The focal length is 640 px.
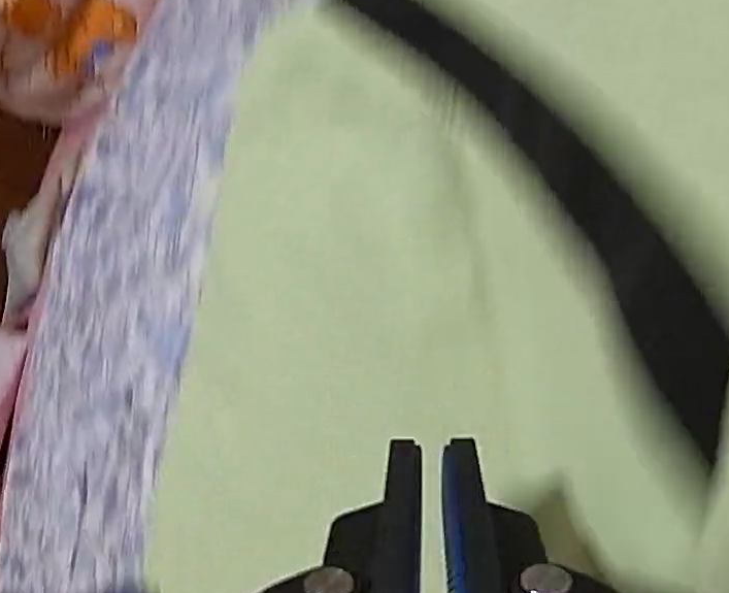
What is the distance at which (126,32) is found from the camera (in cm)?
107.6

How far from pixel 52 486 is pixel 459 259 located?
2.229 ft

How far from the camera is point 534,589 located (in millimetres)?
74

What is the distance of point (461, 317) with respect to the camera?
7.16 inches

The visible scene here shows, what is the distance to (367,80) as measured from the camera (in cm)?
23.4

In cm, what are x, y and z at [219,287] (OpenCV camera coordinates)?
(-6.7, -0.4, 28.4)

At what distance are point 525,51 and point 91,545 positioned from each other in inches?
21.65

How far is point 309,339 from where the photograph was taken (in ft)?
0.747

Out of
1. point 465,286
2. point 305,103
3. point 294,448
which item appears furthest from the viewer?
point 305,103

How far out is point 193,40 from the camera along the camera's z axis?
2.326 feet

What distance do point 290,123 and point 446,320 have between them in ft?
0.434

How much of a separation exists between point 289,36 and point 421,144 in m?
0.121

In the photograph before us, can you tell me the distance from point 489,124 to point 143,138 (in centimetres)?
65.8

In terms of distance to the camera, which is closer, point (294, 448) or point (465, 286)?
point (465, 286)

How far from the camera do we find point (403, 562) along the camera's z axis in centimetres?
8.6

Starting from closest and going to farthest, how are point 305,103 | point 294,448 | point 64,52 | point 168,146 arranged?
point 294,448 → point 305,103 → point 168,146 → point 64,52

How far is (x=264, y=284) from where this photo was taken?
0.256m

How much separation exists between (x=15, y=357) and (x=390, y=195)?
43.59 inches

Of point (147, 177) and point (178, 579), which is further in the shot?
point (147, 177)

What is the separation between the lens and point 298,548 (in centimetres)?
20.2

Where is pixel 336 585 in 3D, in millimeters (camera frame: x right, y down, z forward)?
(-4, 38, 78)

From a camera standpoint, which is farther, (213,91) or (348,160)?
(213,91)

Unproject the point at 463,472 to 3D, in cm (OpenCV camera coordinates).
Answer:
(1.7, 3.1, 10.8)
